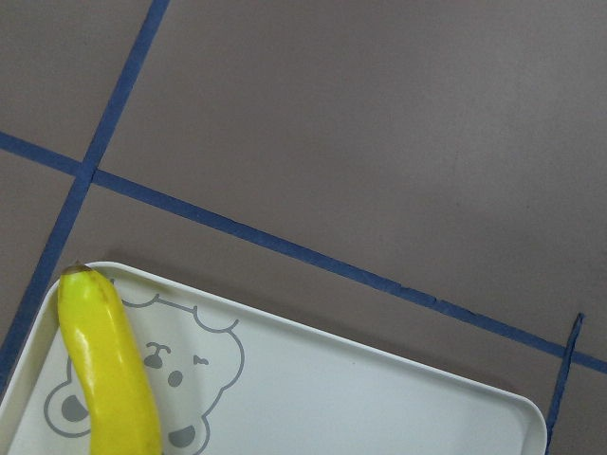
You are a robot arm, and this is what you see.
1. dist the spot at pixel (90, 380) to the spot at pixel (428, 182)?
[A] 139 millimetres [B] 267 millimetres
B
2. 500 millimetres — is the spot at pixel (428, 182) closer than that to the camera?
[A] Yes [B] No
A
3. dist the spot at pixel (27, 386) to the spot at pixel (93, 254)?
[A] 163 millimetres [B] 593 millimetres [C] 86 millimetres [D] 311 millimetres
C
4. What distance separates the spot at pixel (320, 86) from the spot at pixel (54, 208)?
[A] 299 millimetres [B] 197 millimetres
B
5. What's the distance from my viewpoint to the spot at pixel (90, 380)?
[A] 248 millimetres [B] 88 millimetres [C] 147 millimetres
A
